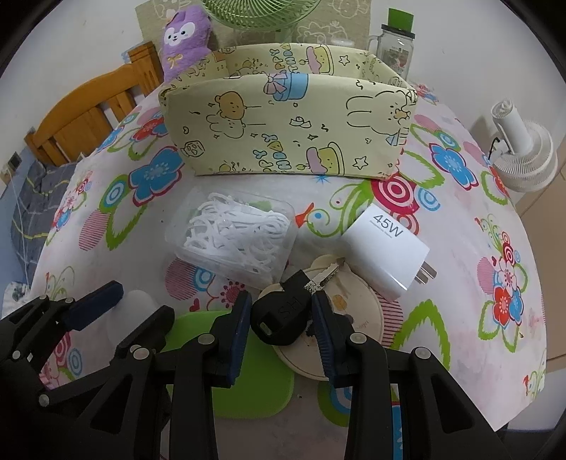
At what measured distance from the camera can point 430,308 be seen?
0.132 m

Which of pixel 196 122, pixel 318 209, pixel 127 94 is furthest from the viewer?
pixel 127 94

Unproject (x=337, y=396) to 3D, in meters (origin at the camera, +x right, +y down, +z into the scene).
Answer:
(0.036, 0.099, 0.111)

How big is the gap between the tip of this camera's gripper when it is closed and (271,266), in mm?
24

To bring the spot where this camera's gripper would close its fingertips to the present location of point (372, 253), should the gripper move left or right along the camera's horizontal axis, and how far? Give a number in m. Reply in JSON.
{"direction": "right", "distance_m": 0.056}

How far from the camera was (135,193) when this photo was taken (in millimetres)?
204

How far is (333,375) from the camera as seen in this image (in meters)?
0.065

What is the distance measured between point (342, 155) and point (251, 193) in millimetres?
85

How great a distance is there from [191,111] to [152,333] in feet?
0.504

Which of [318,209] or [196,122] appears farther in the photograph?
[318,209]

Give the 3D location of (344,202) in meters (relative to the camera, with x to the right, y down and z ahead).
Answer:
(0.055, -0.035, 0.181)

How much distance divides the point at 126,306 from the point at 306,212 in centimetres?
16.2

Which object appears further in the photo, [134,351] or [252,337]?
[252,337]

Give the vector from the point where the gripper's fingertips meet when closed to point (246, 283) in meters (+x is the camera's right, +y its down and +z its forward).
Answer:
(-0.025, -0.008, 0.019)

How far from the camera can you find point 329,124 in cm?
13.8

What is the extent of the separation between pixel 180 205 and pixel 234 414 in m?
0.179

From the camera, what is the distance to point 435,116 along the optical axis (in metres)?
0.270

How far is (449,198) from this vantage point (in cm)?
17.9

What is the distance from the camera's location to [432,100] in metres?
0.310

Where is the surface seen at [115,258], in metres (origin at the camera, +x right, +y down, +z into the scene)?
(-0.160, 0.016, 0.166)

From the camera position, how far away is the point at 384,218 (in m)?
0.140

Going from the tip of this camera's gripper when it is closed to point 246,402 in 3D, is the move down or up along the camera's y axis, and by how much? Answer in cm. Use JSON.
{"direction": "down", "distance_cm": 6.1}

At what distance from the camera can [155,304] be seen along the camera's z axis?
142mm

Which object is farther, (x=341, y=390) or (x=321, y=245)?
(x=321, y=245)

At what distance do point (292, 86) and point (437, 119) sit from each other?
0.331 m

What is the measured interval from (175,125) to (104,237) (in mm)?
142

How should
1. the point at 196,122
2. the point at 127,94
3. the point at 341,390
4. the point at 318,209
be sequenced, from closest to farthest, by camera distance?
1. the point at 341,390
2. the point at 196,122
3. the point at 318,209
4. the point at 127,94
